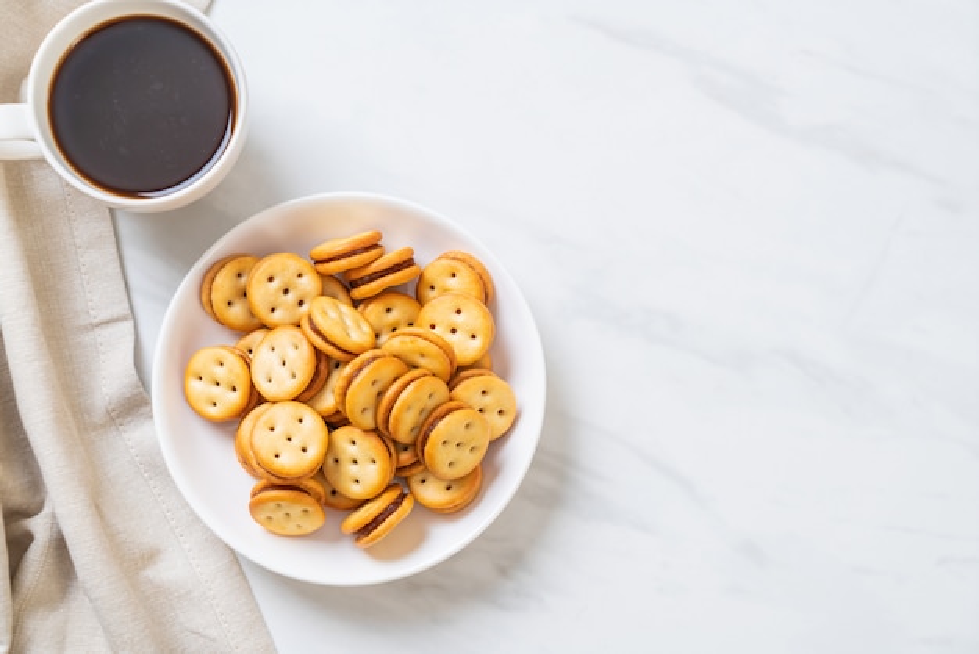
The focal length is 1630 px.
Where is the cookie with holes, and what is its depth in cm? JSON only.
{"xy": [290, 440], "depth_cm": 76.2}
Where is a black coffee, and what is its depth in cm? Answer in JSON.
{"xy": [143, 107], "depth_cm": 74.5}
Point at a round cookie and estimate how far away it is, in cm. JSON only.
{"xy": [366, 385], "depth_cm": 75.4}
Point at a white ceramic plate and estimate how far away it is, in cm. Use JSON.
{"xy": [215, 441], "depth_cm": 79.6}
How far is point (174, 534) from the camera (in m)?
0.809
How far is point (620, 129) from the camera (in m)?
0.839
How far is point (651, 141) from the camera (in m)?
0.841
